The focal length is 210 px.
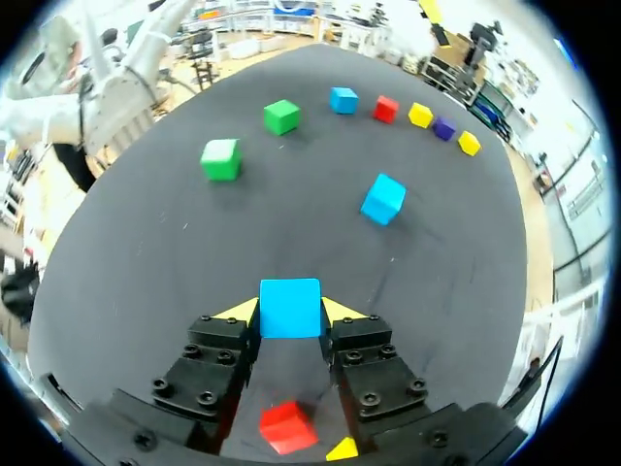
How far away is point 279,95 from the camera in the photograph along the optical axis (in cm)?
27.7

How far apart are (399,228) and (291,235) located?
0.354 ft

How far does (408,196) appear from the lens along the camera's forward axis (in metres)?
0.207

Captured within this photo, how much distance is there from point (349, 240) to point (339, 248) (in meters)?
0.013

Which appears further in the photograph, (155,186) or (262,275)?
(155,186)

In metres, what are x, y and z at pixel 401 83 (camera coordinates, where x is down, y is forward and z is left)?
(-0.353, 0.364, -0.256)

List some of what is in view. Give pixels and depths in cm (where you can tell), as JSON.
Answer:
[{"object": "blue cube", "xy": [290, 306], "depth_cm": 9.2}, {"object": "yellow cube", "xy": [342, 449]}, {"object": "red cube", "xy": [288, 427]}]

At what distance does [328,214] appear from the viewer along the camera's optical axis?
0.621ft

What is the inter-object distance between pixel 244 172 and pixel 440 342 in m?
0.265

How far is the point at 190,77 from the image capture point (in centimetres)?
175.4

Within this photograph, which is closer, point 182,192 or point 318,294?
point 318,294

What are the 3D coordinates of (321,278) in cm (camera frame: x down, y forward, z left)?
(4.2, 16.3, -2.0)

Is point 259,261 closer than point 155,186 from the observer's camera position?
Yes

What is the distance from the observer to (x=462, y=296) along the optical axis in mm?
158

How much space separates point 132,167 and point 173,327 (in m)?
0.216

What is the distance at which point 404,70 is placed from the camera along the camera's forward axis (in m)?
2.420

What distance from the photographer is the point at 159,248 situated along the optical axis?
163 millimetres

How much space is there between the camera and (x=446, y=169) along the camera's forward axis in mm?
237
